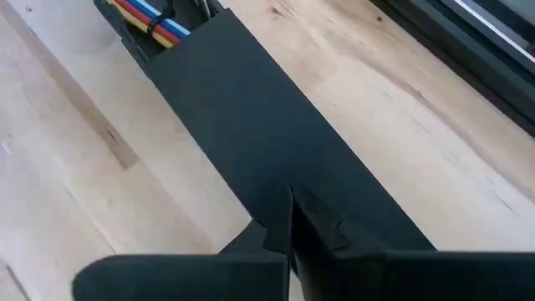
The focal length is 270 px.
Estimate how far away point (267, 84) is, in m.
0.115
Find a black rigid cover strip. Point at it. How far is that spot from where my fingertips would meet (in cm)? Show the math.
Where the fingertips would meet: at (292, 197), depth ≈ 10.9 cm
Black rigid cover strip: at (268, 140), depth ≈ 10.9 cm
Forward = object depth − fingertip depth = 10.9 − 10.9 = 0.0 cm
Right of the fingertips ≈ -1.0 cm
Down from the fingertips ≈ -2.3 cm
Distance = √(forward² + right² + down²) = √(0.0² + (-1.0)² + (-2.3)²) = 2.5 cm
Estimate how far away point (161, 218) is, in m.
0.152
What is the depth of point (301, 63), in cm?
17.1
